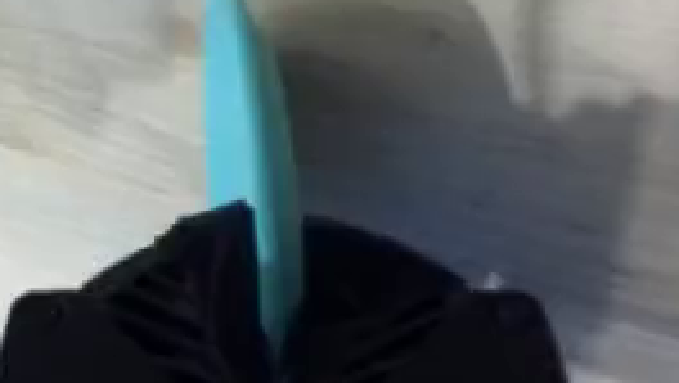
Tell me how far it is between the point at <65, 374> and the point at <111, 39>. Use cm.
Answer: 16.2 cm
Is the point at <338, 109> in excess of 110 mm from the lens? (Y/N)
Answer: Y
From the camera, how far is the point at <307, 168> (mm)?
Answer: 258 mm
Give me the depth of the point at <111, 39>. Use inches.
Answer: 10.9 in
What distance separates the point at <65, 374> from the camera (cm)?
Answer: 13.6 cm
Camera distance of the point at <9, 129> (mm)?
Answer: 318 mm
